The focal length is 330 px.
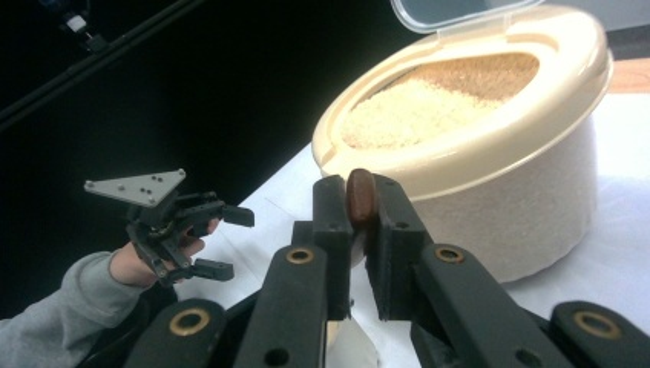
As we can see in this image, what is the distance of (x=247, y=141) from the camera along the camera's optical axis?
1.267 m

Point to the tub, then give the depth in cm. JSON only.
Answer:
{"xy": [489, 154], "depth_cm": 16.4}

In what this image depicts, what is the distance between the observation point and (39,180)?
0.952 m

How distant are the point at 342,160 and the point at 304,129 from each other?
1187 mm

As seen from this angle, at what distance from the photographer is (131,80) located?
1019 mm

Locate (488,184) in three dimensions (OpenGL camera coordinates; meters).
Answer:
(0.091, 0.000, -0.183)

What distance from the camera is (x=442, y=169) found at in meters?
0.171

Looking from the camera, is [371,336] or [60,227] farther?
[60,227]

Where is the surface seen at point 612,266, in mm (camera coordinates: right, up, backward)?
(198, -56, -227)

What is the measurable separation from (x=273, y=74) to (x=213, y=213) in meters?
0.955

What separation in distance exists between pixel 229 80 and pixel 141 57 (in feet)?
0.908

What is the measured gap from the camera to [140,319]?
1.497 feet

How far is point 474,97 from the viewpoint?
257 mm

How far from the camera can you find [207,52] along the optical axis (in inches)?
44.04

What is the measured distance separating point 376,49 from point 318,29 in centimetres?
30.2

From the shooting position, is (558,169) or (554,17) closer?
(558,169)

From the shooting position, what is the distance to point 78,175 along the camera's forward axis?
1000 mm

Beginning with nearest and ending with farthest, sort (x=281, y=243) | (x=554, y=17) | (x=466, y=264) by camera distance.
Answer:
(x=466, y=264) → (x=554, y=17) → (x=281, y=243)
